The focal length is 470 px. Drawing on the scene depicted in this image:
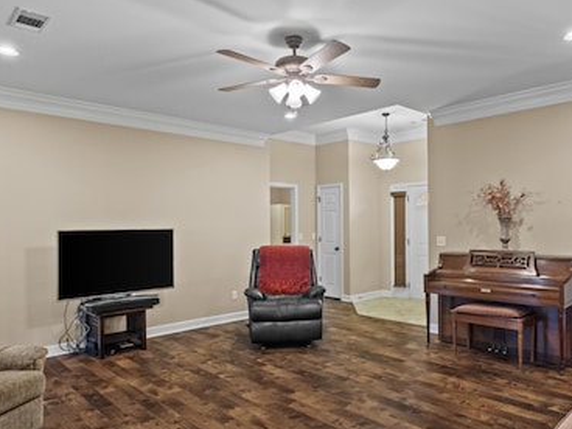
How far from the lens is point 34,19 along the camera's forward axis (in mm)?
3231

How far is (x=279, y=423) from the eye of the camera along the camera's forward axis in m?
3.11

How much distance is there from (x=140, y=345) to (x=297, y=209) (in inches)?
144

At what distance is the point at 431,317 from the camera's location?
5206 millimetres

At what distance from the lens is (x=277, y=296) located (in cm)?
530

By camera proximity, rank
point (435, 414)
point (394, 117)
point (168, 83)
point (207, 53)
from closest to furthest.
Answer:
point (435, 414)
point (207, 53)
point (168, 83)
point (394, 117)

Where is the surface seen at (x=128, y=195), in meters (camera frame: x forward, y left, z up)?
(5.68, 1.81, 0.22)

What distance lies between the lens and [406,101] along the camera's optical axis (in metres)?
5.01

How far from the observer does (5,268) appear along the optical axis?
4.87 m

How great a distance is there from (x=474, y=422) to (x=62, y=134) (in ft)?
15.9

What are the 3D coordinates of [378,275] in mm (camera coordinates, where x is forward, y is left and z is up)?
(8100, -1666, -1095)

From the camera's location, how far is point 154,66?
13.3ft

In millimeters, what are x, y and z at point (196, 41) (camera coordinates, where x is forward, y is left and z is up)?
(3504, 630, 1256)

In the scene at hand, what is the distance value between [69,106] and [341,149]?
13.3 ft

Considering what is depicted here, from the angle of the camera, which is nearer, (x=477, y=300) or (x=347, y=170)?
(x=477, y=300)

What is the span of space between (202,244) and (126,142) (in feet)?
5.12

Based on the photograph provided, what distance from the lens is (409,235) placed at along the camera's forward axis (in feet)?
25.9

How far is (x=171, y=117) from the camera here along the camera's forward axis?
592cm

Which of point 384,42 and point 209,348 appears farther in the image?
point 209,348

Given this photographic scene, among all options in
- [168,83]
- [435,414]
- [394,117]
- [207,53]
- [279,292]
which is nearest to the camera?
[435,414]

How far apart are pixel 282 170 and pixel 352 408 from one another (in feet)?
16.4

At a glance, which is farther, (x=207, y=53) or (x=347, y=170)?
(x=347, y=170)

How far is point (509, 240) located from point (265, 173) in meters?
3.56
